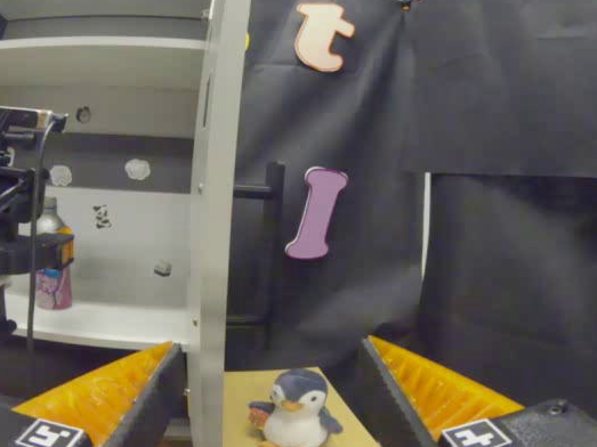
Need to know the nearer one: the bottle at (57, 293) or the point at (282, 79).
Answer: bottle at (57, 293)
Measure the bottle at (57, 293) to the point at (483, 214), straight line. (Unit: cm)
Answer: 97.9
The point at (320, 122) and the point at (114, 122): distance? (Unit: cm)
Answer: 60.0
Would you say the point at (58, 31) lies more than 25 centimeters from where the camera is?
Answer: yep
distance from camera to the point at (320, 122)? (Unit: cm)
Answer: 104.1
